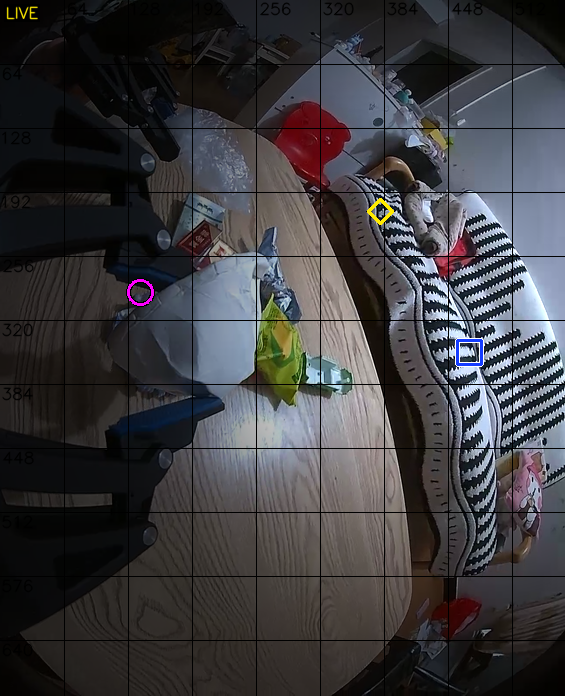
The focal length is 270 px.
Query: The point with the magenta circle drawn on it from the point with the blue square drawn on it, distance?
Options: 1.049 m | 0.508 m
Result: 1.049 m
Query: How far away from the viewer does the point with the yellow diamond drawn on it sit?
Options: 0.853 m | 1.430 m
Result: 0.853 m
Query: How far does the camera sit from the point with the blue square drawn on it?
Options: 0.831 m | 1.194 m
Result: 0.831 m
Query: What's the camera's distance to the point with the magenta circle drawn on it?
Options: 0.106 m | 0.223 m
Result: 0.223 m
